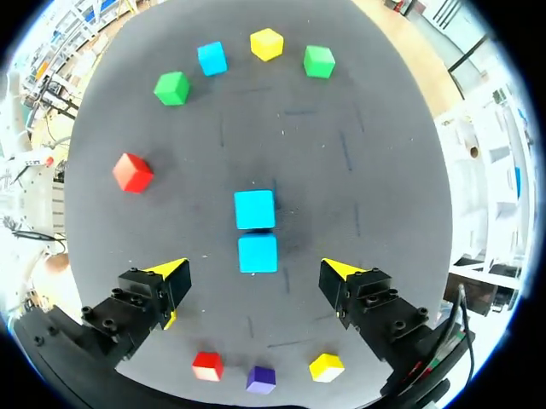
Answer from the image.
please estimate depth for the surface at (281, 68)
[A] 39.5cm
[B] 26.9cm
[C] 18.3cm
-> C
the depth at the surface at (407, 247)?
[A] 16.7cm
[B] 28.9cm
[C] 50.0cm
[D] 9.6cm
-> A
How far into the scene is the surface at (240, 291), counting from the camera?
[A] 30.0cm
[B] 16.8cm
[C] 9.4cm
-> B
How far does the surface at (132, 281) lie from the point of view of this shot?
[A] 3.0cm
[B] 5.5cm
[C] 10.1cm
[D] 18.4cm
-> B
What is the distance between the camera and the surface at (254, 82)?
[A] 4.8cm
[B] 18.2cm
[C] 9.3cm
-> B
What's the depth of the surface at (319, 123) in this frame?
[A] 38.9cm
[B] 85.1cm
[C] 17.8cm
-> C
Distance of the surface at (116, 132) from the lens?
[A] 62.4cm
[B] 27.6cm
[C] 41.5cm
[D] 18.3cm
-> D
